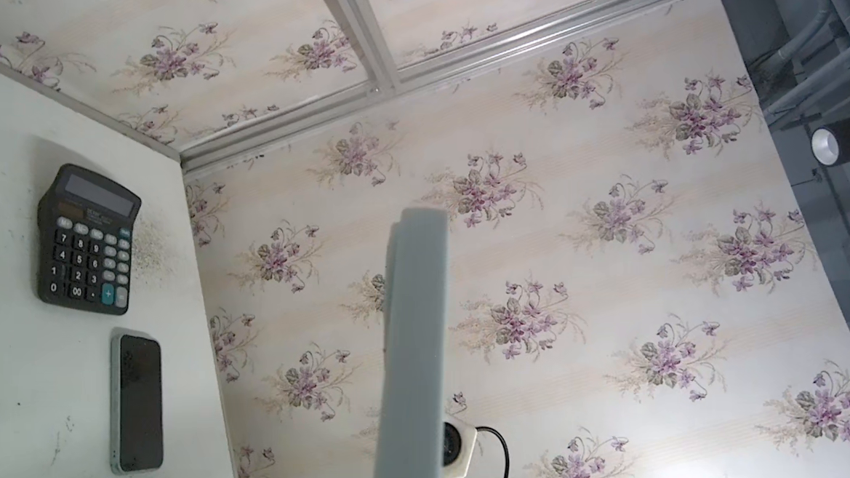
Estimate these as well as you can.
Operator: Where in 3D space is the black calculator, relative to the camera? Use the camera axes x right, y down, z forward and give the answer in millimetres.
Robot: (-360, -31, 565)
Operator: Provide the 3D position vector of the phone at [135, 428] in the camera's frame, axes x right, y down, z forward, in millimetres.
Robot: (-307, 202, 571)
